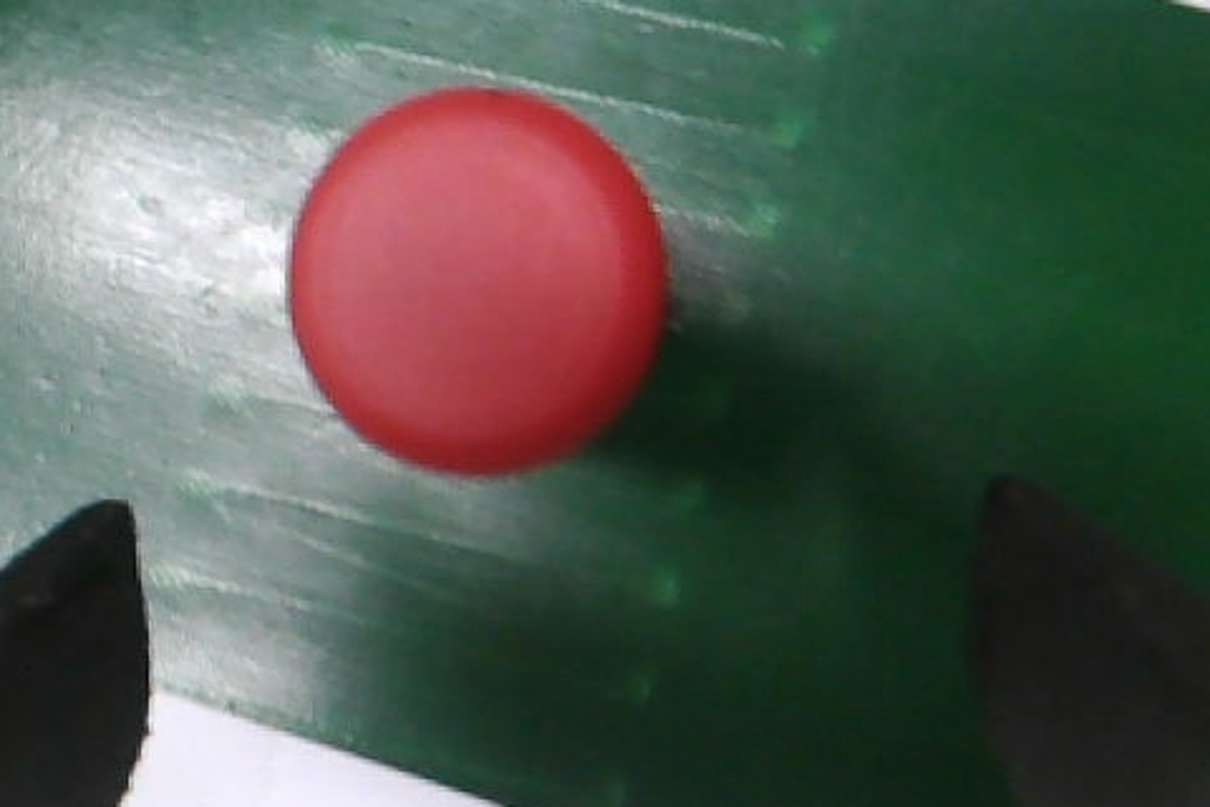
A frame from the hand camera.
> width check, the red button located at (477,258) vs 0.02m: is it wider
Yes
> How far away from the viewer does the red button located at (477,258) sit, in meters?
Approximately 0.111m
